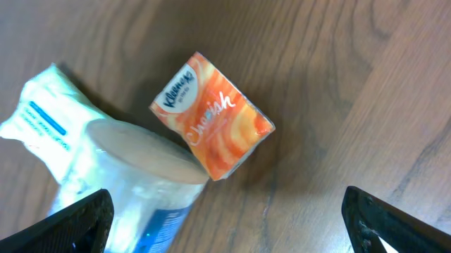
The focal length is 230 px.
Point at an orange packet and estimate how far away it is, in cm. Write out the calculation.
Position in the image: (201, 106)
Endpoints: (170, 80), (247, 156)
Size in pixels = √((247 − 170)² + (156 − 80)²) = 108 px
Physical size ≈ 7.3 cm
Depth = focal length × physical size ÷ size in pixels = 230 × 7.3 ÷ 108 = 15.5 cm
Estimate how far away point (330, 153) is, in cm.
15.1
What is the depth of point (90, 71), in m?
0.220
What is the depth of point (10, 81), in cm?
25.2
